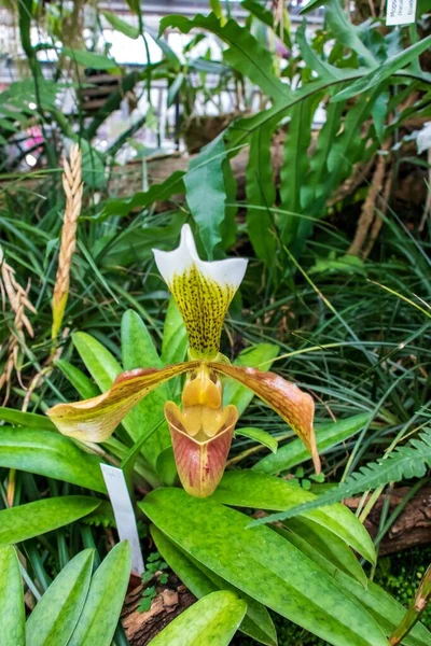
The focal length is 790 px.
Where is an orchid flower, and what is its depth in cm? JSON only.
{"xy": [200, 379], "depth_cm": 37.7}
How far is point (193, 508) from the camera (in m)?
0.37
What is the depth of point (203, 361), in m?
0.37
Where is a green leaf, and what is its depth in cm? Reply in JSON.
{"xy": [288, 500], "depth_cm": 35.5}
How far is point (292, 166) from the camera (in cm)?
51.6
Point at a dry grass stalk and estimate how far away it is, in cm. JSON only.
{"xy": [68, 237], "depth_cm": 41.5}
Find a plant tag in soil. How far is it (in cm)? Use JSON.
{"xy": [123, 513], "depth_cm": 36.6}
